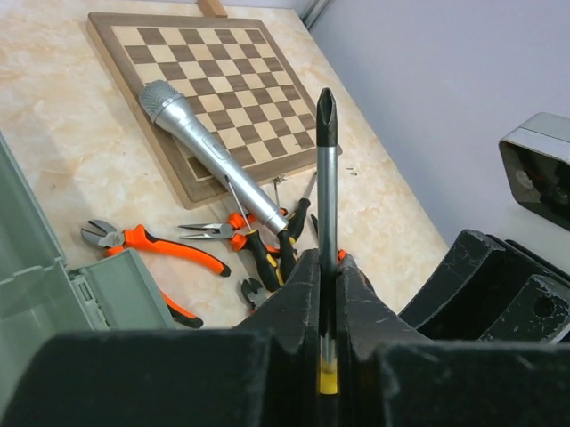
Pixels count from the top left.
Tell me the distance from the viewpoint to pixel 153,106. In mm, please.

466 mm

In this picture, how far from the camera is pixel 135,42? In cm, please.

53.7 cm

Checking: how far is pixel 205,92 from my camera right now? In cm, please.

55.7 cm

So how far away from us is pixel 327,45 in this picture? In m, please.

0.842 m

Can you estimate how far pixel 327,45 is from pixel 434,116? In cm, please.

29.7 cm

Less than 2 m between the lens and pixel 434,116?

Yes

